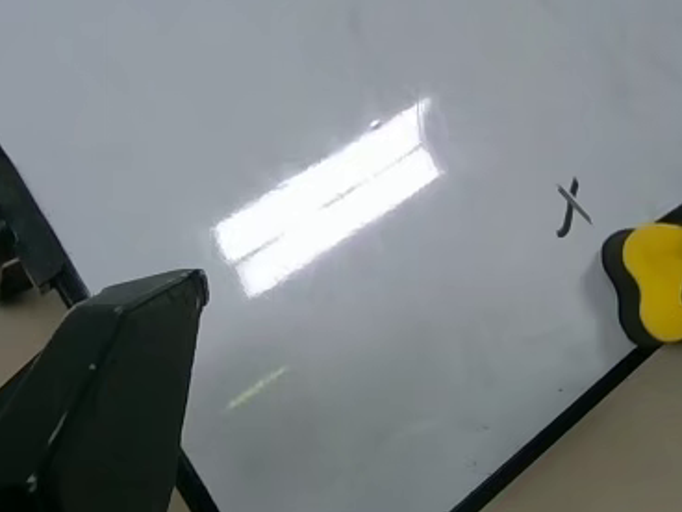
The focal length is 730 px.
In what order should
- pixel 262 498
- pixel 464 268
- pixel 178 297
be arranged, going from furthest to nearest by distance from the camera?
pixel 464 268
pixel 262 498
pixel 178 297

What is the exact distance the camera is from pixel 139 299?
0.278ft

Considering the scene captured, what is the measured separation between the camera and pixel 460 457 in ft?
0.594

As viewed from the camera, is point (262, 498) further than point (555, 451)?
No

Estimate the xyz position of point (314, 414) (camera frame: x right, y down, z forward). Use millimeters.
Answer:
(-6, 37, 174)

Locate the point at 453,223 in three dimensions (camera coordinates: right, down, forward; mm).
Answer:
(31, -9, 201)

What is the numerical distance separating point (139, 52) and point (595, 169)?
0.136 meters

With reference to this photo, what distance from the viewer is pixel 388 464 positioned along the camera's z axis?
0.577 ft

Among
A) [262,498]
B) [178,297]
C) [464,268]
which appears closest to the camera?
[178,297]

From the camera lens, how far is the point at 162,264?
0.174 meters

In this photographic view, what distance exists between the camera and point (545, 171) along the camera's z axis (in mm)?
215

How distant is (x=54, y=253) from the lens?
165mm

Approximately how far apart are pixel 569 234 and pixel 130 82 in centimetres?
12.8

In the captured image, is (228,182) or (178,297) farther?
(228,182)

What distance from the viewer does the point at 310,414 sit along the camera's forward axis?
6.85 inches

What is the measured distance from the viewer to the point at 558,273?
20.6 cm

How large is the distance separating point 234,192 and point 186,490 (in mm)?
71

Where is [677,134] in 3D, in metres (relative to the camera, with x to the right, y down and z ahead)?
(0.113, -0.041, 0.237)

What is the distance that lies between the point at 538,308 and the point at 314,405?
0.069m

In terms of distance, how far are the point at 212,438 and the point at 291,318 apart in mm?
33

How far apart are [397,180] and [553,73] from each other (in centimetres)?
7.1

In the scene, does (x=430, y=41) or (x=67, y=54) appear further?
(x=430, y=41)

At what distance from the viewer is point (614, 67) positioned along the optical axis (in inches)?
9.33
